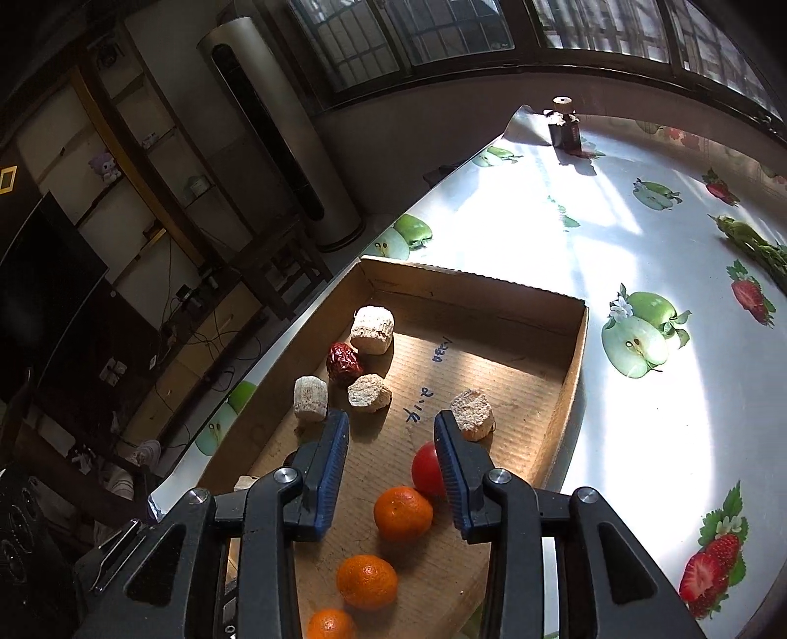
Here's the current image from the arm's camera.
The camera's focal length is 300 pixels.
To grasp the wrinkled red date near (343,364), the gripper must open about 0.026 meters.
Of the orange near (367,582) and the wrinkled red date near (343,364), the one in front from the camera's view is the orange.
